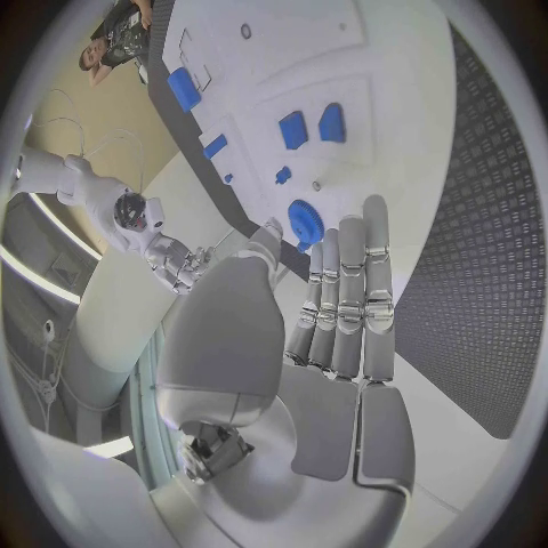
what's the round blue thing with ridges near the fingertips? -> A blue gear-like disc
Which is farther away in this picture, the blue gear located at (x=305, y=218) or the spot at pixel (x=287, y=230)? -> spot at pixel (x=287, y=230)
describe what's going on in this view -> A wrist camera looks along a grey robot hand with its fingers extended toward a white table holding several blue parts. Another white robotic arm and hand is on the left, and a person in a dark top is visible in the upper left corner. A dark patterned surface runs along the right side.
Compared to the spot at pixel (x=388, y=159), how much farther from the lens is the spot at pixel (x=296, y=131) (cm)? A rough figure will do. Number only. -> 2
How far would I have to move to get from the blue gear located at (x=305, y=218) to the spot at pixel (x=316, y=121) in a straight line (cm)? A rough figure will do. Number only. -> 10
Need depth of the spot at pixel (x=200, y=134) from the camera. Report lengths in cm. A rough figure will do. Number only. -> 29
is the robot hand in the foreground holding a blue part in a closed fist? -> No, its fingers are extended and it isn't making a fist.
